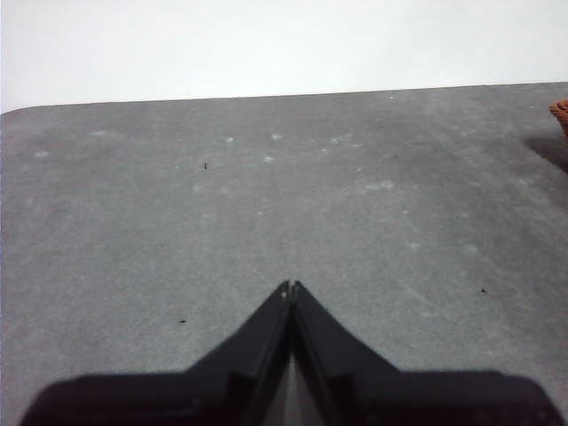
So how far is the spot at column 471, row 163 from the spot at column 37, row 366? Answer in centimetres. 45.7 cm
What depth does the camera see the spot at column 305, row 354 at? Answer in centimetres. 9.4 cm
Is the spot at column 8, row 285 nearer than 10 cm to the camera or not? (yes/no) no
